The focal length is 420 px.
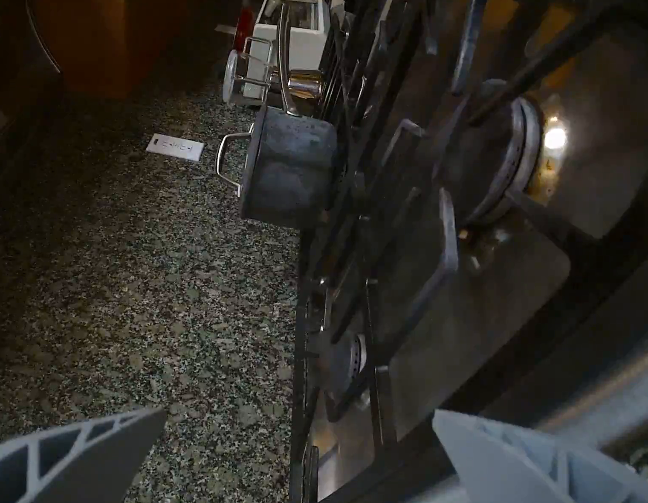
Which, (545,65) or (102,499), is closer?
(102,499)

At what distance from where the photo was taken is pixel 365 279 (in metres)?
0.328

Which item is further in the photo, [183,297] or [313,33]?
[313,33]

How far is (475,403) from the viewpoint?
0.523 ft

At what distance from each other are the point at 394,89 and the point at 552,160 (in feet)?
0.657

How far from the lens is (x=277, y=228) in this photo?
2.617 feet

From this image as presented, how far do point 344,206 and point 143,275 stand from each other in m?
0.366

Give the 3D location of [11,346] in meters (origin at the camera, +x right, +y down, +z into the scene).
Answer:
(-0.414, 0.119, 0.483)

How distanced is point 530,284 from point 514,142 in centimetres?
7.1

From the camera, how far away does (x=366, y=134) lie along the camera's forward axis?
1.331 ft

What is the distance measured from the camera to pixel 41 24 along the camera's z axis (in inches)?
32.42

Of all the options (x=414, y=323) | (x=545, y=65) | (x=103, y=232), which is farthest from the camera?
(x=103, y=232)

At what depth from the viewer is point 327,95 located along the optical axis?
73.3 centimetres

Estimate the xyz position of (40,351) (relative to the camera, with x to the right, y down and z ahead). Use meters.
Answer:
(-0.375, 0.126, 0.493)

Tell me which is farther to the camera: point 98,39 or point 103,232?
point 98,39

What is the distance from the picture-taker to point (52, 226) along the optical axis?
0.643 metres

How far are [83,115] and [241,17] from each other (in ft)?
1.470

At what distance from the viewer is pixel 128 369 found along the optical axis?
0.514m

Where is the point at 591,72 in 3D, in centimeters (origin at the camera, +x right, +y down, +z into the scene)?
(12.8, -8.7, 19.1)

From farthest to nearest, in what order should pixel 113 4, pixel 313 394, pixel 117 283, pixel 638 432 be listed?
pixel 113 4, pixel 117 283, pixel 313 394, pixel 638 432

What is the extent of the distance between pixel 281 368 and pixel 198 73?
94.0cm

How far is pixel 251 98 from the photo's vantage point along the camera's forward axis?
80.9 cm

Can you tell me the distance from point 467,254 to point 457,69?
110mm
